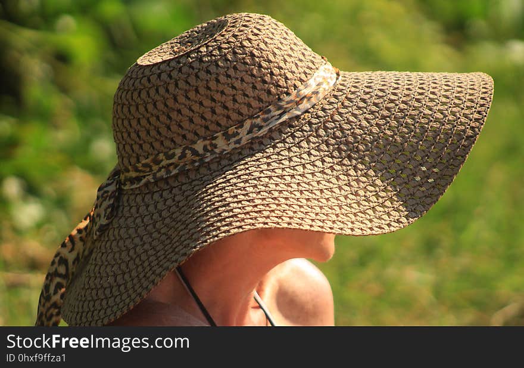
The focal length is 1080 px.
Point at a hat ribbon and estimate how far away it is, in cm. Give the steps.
Pixel: (164, 172)
Edge pixels: (40, 296), (328, 62)
Size in the image = √((328 - 40)² + (296 - 62)²) = 371 px
True size ≈ 32.6 cm
Depth = focal length × true size / size in the image = 1080 × 32.6 / 371 = 94.9 cm
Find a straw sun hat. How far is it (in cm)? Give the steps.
Pixel: (254, 156)
Edge pixels: (54, 256), (490, 77)
Size in the image = √((490 - 54)² + (256 - 77)²) = 471 px
True size ≈ 40.6 cm
Depth = focal length × true size / size in the image = 1080 × 40.6 / 471 = 93.1 cm
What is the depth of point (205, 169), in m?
0.922
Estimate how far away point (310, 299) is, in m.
1.189
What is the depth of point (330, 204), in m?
0.910
